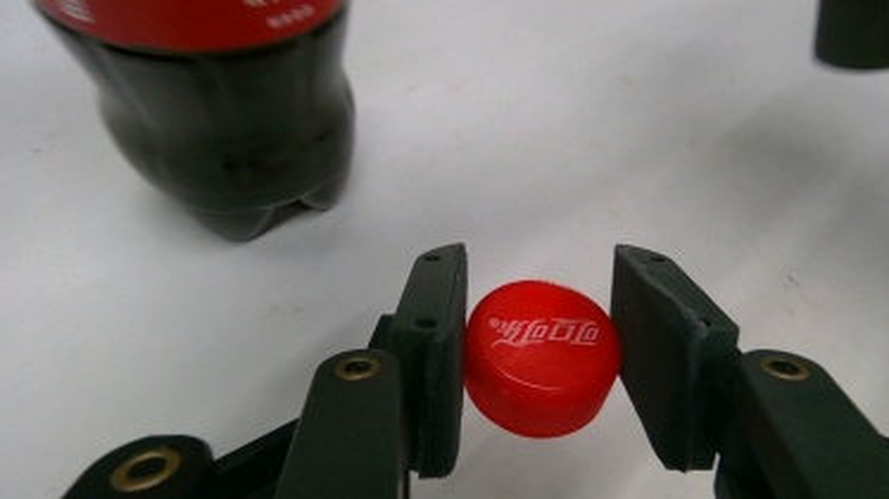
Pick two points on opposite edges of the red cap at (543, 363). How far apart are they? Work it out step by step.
Physical size: about 2.9 cm
Opposite edges: (543, 283), (543, 436)
Apparent size = 436 - 283 = 153 px
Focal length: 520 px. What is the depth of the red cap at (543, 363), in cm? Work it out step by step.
Depth = focal length * physical size / apparent size = 520 * 2.9 / 153 = 9.9 cm
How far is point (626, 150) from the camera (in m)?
0.20
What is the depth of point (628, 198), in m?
0.18
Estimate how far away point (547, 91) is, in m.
0.21
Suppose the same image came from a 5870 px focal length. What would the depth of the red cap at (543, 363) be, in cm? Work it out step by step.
Depth = focal length * physical size / apparent size = 5870 * 2.9 / 153 = 111.3 cm
